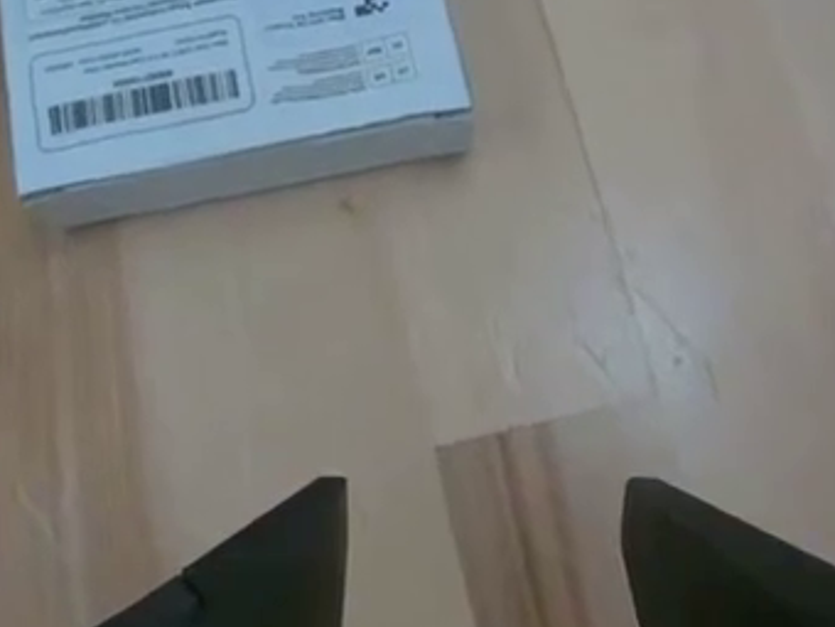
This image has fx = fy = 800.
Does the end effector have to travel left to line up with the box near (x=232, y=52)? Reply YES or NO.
YES.
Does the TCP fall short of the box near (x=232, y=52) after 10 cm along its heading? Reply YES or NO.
NO.
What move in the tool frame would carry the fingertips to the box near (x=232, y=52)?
Left by 4.5 cm, up by 5.9 cm, forward by 6.4 cm.
